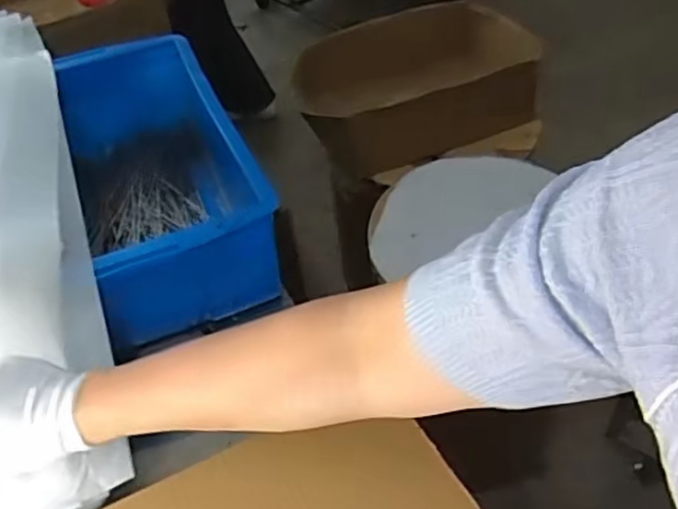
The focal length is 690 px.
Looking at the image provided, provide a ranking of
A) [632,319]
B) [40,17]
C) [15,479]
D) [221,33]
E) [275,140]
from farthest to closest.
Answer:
[275,140], [221,33], [40,17], [15,479], [632,319]

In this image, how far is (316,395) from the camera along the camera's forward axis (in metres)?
0.42

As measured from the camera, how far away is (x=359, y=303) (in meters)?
0.41

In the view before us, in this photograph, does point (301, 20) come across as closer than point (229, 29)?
No

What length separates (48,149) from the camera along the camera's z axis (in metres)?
0.60

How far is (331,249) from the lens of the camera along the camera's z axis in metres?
1.95

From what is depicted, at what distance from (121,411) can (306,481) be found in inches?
5.57

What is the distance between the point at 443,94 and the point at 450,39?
10.56 inches

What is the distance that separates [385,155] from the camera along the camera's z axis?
134.9 centimetres

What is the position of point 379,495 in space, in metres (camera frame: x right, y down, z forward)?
(0.028, 0.170, 0.489)

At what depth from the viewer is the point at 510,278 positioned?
1.013ft

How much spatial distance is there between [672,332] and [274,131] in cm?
211.6

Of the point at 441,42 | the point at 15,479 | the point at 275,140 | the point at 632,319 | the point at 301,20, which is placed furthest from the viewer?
the point at 301,20

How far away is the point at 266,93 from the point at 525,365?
6.735 ft

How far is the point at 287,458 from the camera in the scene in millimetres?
512

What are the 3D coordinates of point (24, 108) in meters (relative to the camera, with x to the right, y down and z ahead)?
(-0.275, -0.128, 0.596)

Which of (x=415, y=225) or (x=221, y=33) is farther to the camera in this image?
(x=221, y=33)

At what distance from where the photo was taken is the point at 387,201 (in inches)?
44.96

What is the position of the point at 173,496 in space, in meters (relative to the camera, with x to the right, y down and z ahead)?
(-0.121, 0.177, 0.506)

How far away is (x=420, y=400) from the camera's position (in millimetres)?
403

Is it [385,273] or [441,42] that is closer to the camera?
[385,273]

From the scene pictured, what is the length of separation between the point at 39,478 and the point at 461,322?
352 mm

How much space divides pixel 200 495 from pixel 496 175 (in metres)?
0.83
